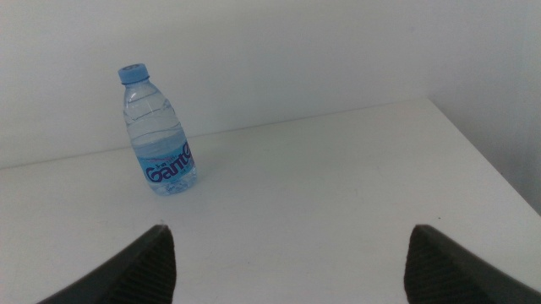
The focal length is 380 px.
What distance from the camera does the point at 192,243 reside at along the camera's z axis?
15.94 inches

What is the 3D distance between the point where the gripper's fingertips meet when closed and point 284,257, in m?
0.252

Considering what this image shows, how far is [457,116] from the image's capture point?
0.646m

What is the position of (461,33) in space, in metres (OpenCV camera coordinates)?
(0.298, -0.182, 0.580)

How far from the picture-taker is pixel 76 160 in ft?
2.185

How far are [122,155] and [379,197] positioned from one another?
1.430 feet

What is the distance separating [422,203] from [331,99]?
0.912 ft

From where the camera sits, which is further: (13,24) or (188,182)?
(13,24)

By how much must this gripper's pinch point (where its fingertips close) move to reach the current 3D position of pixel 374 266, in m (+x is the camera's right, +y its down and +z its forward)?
(0.088, 0.066, 0.213)

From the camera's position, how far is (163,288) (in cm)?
10.8

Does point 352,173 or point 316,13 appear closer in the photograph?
point 352,173

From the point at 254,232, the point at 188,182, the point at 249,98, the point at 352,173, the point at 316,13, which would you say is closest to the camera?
the point at 254,232

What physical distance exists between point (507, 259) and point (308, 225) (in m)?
0.175

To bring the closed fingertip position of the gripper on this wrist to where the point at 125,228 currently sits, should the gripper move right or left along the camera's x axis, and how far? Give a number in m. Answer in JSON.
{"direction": "left", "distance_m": 0.172}

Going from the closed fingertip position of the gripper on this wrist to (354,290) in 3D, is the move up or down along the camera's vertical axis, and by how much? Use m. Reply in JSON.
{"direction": "down", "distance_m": 0.079}

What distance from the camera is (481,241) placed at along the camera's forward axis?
1.097 feet

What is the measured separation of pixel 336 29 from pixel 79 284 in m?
0.558

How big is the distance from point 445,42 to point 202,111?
0.397 meters

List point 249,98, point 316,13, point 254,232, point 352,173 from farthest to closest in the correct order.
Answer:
point 249,98 > point 316,13 > point 352,173 > point 254,232

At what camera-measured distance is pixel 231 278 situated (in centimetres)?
35.0

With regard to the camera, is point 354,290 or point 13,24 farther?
point 13,24

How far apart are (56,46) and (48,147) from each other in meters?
0.185

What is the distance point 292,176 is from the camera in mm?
491

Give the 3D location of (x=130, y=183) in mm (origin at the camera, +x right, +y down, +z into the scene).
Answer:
(-194, 43, 553)

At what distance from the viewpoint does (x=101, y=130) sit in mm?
656

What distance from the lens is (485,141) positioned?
66.9 cm

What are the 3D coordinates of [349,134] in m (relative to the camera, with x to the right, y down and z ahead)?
(0.125, -0.028, 0.565)
